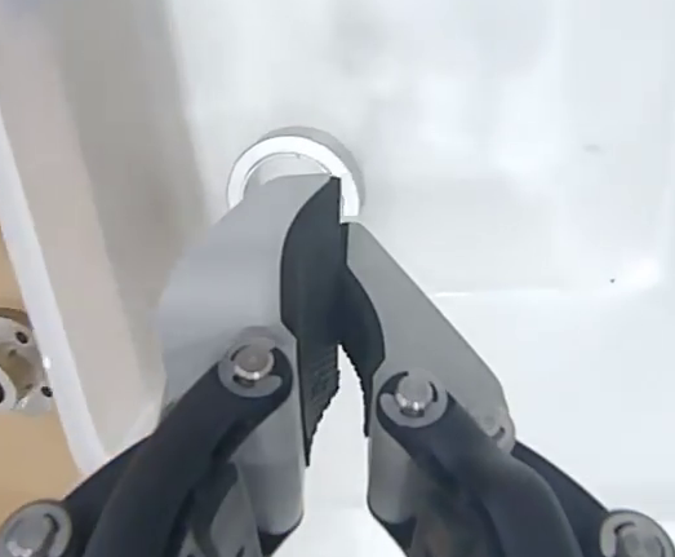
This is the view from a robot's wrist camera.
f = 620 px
<question>What's the depth to the surface at (25,463)?</question>
<answer>Approximately 32.4 cm.</answer>
<question>Give an estimate of the distance between the surface at (223,334) and the surface at (172,52).</question>
<answer>Approximately 15.3 cm.</answer>
<question>Give me the depth of the surface at (172,52).</question>
<answer>Approximately 21.1 cm.</answer>
<question>The surface at (414,23) vs the surface at (285,412), which is nearer the lens?</question>
<answer>The surface at (285,412).</answer>
<question>Who's farther from the camera here, the surface at (138,483) or the surface at (198,215)?</question>
<answer>The surface at (198,215).</answer>
<question>From this vantage point, how far off is the surface at (223,334)?</question>
<answer>Approximately 9.4 cm.</answer>
